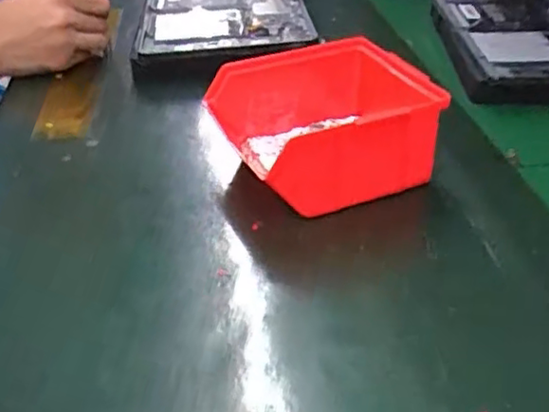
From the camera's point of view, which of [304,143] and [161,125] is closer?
[304,143]

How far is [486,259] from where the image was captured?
373 millimetres

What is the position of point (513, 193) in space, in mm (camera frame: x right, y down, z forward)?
(159, -9, 420)

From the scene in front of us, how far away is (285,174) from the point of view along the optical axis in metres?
0.377

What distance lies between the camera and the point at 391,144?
15.37 inches

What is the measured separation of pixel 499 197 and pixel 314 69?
0.159 meters

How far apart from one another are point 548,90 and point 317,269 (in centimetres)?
32.1

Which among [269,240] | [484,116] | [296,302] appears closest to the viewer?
[296,302]

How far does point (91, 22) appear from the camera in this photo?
62.0 cm

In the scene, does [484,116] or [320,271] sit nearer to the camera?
[320,271]

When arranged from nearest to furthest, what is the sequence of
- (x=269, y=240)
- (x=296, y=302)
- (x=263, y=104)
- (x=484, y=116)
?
(x=296, y=302) < (x=269, y=240) < (x=263, y=104) < (x=484, y=116)

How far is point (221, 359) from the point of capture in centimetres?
32.2

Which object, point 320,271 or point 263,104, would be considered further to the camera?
point 263,104

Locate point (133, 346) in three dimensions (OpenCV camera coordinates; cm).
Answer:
(-7.2, 7.1, 32.9)

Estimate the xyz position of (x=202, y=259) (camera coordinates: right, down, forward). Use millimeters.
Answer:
(-43, 32, 387)

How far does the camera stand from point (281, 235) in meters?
0.396

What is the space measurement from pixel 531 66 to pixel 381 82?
191 millimetres

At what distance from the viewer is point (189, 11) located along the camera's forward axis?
0.671m

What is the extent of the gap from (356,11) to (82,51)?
13.32 inches

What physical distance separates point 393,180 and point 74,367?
0.728ft

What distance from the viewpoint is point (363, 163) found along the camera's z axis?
393 mm

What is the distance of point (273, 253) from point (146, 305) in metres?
0.081

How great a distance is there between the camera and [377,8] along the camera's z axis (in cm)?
82.2
